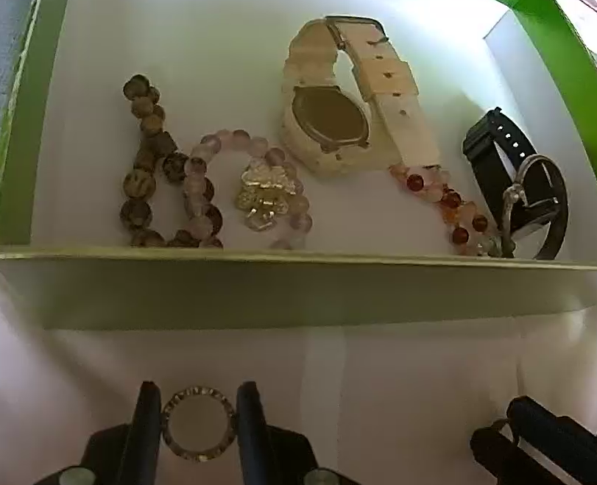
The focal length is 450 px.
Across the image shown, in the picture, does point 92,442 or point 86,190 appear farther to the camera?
point 86,190

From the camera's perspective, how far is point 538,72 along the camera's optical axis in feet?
0.84

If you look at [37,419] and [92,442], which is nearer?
[92,442]

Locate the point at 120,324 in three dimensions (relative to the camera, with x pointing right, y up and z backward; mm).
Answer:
(-54, -25, -128)

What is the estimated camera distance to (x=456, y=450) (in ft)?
0.55

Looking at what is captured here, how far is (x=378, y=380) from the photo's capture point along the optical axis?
0.17 metres

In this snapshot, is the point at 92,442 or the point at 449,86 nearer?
the point at 92,442

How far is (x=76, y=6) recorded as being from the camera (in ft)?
0.60

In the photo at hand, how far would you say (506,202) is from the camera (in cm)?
19.7

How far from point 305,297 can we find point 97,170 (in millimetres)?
93

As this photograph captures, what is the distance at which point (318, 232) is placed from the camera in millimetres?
180

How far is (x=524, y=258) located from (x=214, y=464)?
0.18 m

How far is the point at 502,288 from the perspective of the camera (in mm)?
140

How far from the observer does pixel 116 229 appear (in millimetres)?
149

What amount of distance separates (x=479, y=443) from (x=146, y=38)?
0.23 meters

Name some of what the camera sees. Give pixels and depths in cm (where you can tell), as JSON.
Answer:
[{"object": "green-walled cardboard box", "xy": [314, 284], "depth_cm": 10.8}, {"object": "small studded metal ring", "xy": [198, 425]}]

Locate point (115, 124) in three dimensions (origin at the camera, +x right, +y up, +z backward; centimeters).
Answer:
(-7.0, 4.8, -16.5)
